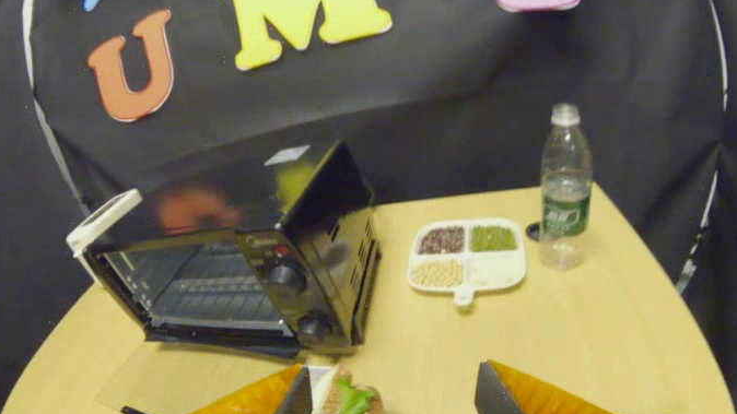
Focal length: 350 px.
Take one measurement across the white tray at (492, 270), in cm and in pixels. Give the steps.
Actual span ≈ 16.2 cm
Opposite edges: (408, 265), (525, 259)
Apparent span = √((525 - 408)² + (265 - 259)²) = 117 px
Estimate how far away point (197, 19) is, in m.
0.545
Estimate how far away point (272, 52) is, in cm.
59.9
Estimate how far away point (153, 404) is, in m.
0.343
